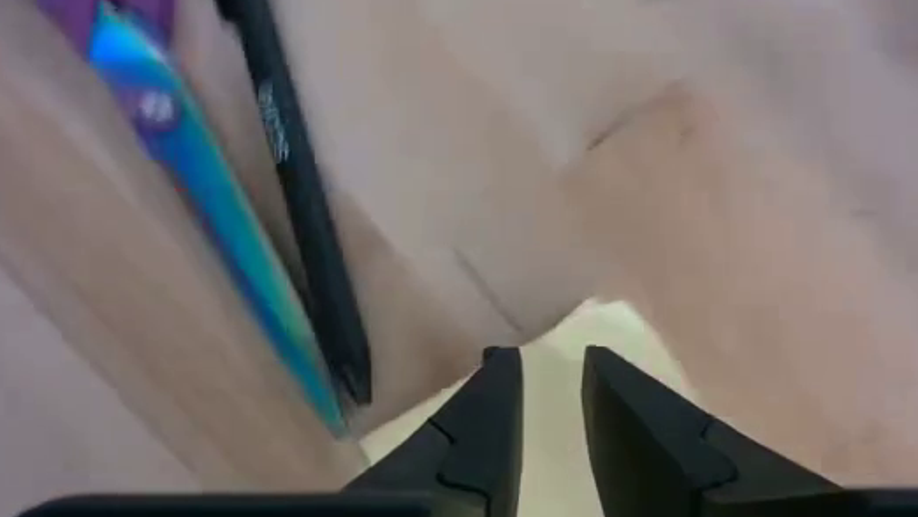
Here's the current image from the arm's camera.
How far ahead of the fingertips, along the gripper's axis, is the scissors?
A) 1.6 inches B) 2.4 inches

B

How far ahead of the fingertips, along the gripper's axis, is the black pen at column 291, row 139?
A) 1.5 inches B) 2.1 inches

B

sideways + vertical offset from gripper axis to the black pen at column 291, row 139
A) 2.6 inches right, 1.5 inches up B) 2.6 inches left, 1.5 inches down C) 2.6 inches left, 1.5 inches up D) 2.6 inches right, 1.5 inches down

C

